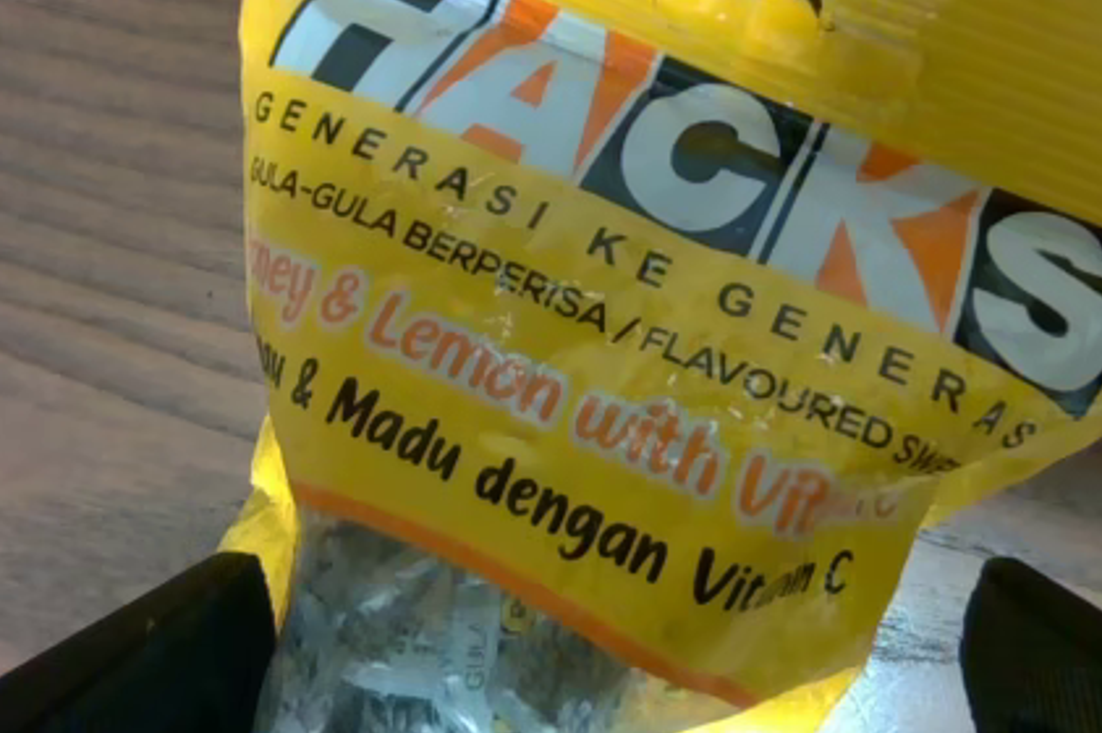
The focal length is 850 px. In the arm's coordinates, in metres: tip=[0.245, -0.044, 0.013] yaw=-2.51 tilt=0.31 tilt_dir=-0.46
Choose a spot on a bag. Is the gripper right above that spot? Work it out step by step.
Bag: at (794, 168)
Where the gripper would land: (602, 603)
Error right in the image ~ 0.019 m
Error up in the image ~ 0.048 m
Image right, in the arm's axes = (cos(yaw), sin(yaw)) = (cos(-2.51), sin(-2.51)) = (-0.807, -0.590)
Image up, in the arm's axes = (-sin(yaw), cos(yaw)) = (0.590, -0.807)
Move = error right * image right + error up * image up = 0.019 * (-0.807, -0.590) + 0.048 * (0.590, -0.807) = (0.013, -0.050) m
New position = tip + move = (0.245, -0.044) + (0.013, -0.050) = (0.258, -0.094) m
Length of the move = sqrt(0.013**2 + (-0.050)**2) = 0.052 m
Lined up (within 0.02 m)? 0.052 >= 0.02, so no
